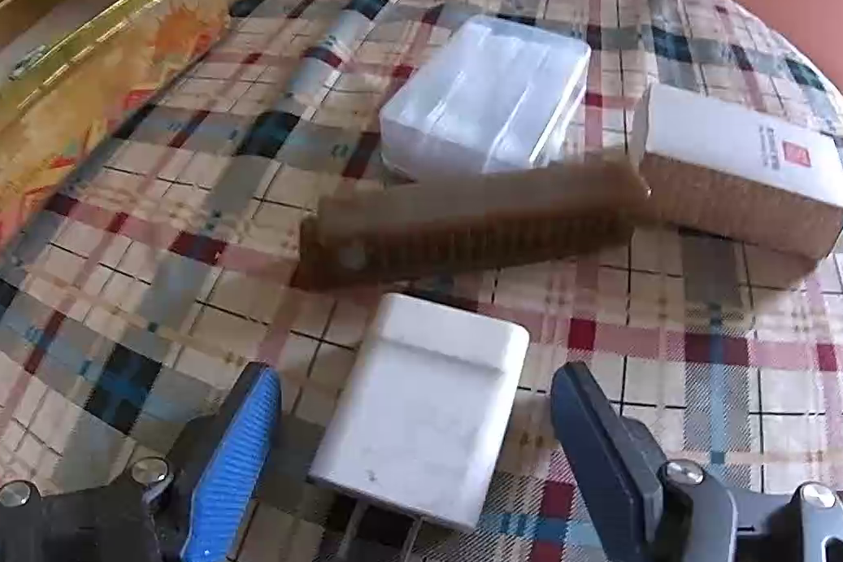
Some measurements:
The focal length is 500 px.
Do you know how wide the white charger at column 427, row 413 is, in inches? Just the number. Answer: 1.4
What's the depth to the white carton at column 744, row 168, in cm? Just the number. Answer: 12.8
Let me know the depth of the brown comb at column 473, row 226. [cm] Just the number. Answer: 12.7
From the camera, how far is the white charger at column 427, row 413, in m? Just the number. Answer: 0.100
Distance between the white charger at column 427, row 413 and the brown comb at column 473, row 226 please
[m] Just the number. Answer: 0.049
